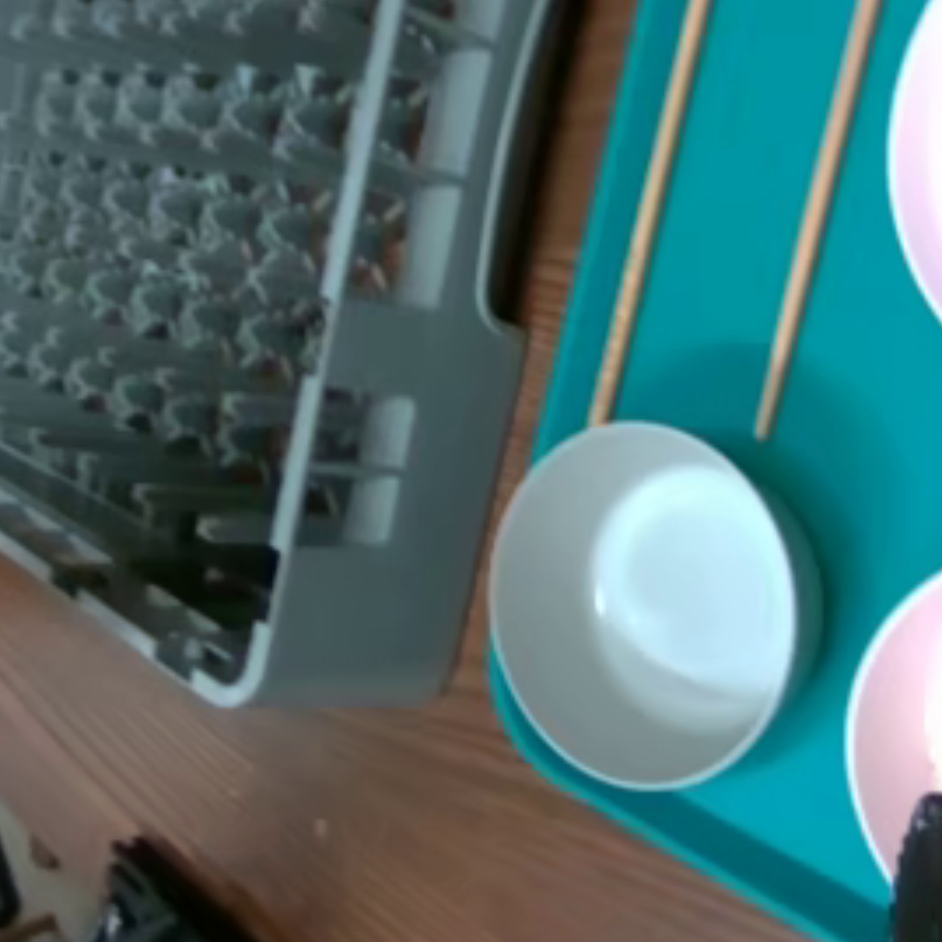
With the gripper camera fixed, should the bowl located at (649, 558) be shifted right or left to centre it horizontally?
left

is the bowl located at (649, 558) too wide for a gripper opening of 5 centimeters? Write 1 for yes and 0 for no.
1

